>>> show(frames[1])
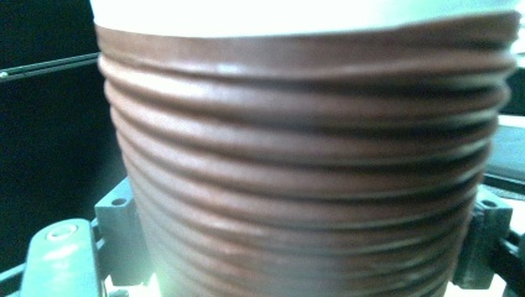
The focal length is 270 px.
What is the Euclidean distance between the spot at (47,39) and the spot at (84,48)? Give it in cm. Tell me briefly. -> About 12.7 cm.
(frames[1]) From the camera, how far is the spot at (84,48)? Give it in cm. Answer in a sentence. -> It's about 112.9 cm away.
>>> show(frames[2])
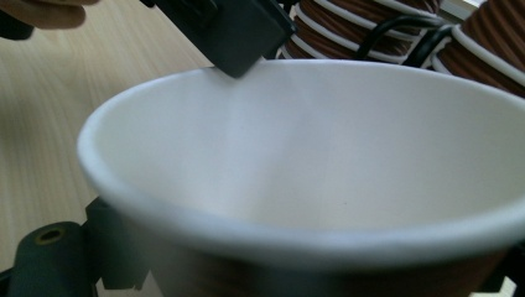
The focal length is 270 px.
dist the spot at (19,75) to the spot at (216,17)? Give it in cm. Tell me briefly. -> Estimated: 20.9 cm.
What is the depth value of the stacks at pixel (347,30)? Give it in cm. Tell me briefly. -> About 15.8 cm from the camera.
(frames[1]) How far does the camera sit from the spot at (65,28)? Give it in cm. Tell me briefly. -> 106.0 cm.
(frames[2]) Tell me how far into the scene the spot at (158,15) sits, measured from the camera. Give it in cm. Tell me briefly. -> 34.3 cm, roughly.
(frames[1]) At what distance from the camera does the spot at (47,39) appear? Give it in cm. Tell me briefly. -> Roughly 102.6 cm.
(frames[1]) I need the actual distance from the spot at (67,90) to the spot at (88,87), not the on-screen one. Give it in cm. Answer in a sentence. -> My estimate is 8.0 cm.
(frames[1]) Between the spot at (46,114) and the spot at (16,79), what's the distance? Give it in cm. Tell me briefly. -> Best guess: 14.6 cm.
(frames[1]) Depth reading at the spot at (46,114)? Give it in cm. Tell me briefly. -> Approximately 104.3 cm.
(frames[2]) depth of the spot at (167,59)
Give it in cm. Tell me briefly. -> Looks like 27.8 cm.
